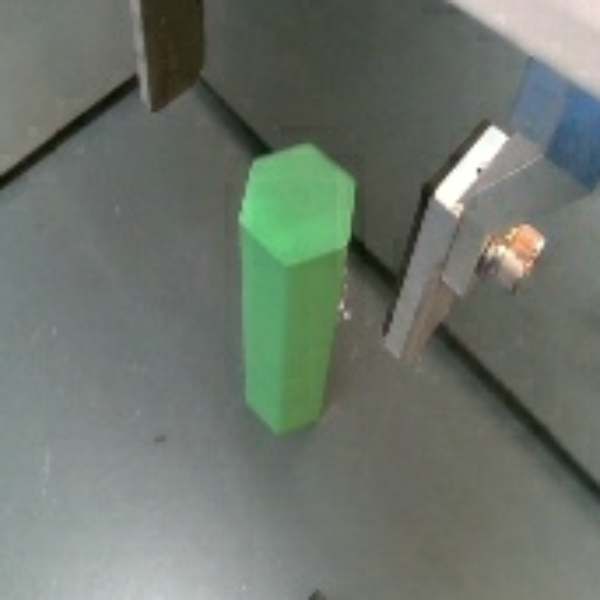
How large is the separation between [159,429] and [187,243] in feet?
0.274

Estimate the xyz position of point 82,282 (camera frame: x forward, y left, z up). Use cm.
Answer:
(28.5, 11.7, 0.7)

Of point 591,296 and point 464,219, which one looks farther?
point 591,296

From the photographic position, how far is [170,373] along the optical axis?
26.6 cm

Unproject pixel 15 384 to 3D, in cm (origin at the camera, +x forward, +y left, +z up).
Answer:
(25.7, 14.0, -3.1)

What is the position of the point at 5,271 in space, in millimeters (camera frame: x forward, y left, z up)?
(284, 161, 12)

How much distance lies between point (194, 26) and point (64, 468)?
0.167 metres

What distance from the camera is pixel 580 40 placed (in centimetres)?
6.5

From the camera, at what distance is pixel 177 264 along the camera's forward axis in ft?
0.964

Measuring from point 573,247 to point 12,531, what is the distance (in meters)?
0.263

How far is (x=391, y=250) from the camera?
0.936 ft

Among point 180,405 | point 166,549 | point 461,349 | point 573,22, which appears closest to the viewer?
point 573,22

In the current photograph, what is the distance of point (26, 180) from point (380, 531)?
0.246 metres

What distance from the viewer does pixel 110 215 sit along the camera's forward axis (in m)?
0.305

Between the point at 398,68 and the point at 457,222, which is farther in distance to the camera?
the point at 398,68

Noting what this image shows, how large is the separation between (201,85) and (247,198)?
0.634 feet

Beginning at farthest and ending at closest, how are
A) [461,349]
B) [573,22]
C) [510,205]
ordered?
[461,349] → [510,205] → [573,22]

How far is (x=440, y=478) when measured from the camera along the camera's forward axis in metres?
0.254

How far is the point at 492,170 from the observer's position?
0.335 feet

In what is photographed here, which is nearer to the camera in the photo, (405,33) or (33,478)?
(33,478)

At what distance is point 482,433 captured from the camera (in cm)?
26.5

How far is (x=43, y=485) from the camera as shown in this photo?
237 millimetres

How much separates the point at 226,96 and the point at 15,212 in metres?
0.137
